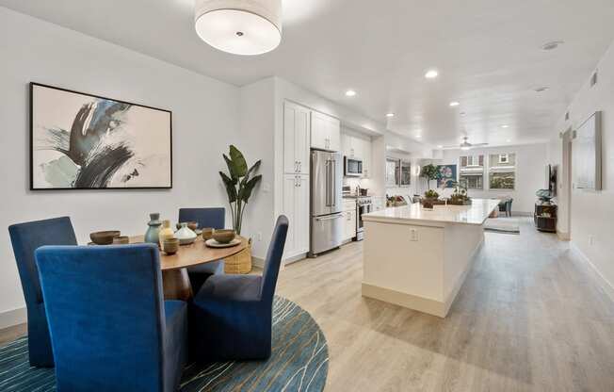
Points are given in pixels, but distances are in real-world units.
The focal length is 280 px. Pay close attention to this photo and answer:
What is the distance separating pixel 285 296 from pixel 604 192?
3.75 m

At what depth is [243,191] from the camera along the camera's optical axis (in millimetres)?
3943

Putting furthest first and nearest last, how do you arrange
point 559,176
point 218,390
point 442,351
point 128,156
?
point 559,176, point 128,156, point 442,351, point 218,390

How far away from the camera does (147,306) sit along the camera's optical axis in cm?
127

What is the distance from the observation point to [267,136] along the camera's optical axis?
396 centimetres

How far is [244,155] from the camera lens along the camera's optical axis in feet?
14.0

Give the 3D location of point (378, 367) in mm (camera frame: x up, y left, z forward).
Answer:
(-1142, -475, 1884)

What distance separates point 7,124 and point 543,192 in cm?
980

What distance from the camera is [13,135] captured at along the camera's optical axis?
2.43 m

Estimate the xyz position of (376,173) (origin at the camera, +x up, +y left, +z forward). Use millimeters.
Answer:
(551, -1723, 7020)

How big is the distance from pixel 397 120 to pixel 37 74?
597 cm

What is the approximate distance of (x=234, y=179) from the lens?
3.93 meters

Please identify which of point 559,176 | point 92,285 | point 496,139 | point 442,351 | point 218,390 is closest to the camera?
point 92,285

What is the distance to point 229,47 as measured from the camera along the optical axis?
2025 millimetres

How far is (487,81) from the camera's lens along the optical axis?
3.98 meters

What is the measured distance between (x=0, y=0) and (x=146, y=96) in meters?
1.24

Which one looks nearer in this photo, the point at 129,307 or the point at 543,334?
the point at 129,307

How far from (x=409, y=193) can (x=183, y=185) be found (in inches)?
338

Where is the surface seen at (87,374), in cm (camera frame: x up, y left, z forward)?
(-85, 105, 134)

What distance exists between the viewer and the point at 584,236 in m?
4.11

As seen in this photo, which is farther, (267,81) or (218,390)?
(267,81)

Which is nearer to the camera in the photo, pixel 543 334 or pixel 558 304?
pixel 543 334

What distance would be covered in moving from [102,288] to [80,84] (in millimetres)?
2535
